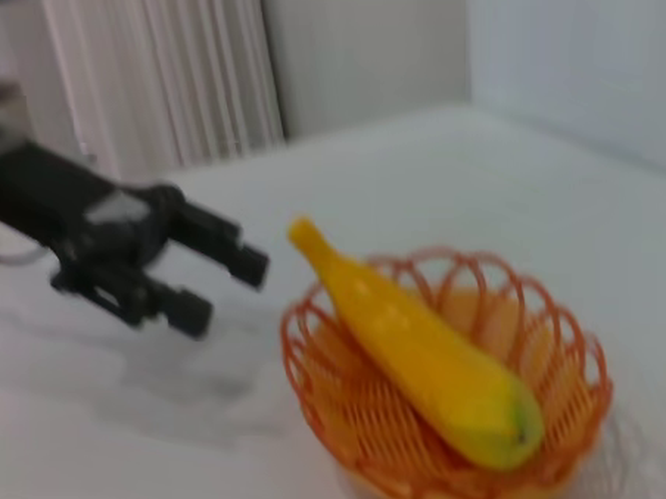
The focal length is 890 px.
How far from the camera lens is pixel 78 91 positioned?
1.725m

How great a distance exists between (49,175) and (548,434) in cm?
27.0

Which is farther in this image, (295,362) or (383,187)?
(383,187)

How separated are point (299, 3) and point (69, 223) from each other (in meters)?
1.299

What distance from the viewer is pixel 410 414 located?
39.8 centimetres

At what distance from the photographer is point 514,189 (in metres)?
0.645

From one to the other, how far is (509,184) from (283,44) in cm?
121.6

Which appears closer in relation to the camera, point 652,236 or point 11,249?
point 652,236

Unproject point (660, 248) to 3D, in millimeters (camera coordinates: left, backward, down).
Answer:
(-195, -527, -1)

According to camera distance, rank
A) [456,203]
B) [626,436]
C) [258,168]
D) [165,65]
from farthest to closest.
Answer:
[165,65], [258,168], [456,203], [626,436]

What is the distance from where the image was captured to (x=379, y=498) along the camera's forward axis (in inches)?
14.24

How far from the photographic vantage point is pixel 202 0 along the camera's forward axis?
172.8 cm

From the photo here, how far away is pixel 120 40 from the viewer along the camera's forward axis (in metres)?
1.707

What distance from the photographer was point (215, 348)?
49.1 cm

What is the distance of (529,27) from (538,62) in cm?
3.1

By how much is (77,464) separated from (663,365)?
0.895 ft

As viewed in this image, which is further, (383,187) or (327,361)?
(383,187)

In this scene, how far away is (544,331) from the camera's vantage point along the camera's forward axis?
0.409 metres

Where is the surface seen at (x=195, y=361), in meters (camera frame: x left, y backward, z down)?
(0.073, -0.482, 0.060)

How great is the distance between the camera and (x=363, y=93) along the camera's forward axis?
1.491 metres

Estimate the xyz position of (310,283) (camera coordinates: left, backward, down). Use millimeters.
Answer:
(14, -548, 21)

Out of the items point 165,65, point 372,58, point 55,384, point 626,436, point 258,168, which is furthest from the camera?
point 165,65

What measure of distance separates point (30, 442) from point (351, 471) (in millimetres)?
181
